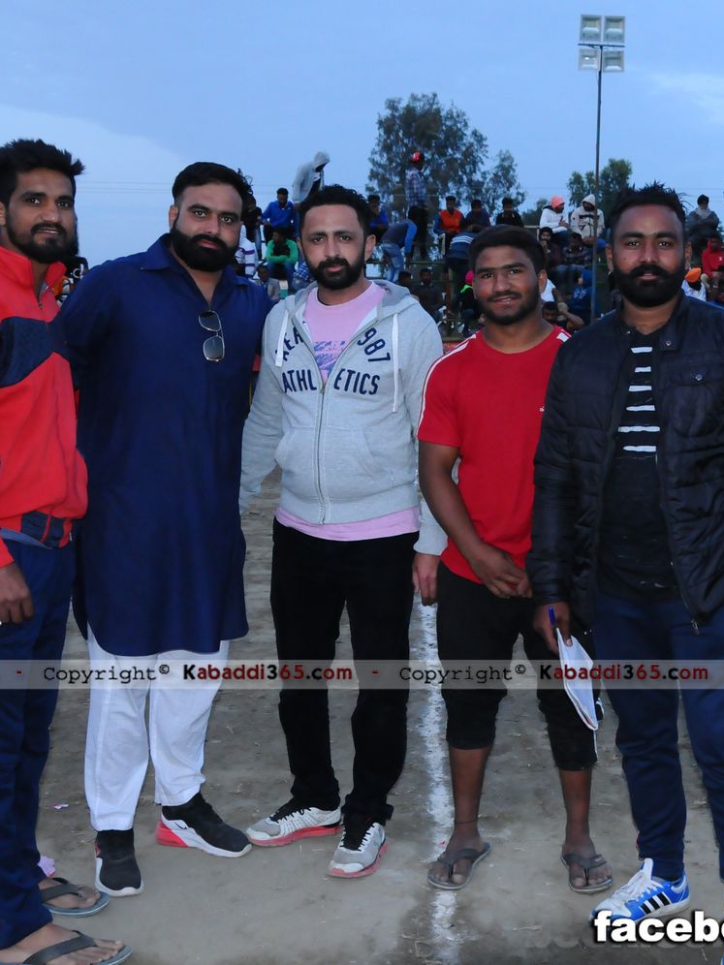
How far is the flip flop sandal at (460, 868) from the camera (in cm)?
322.1
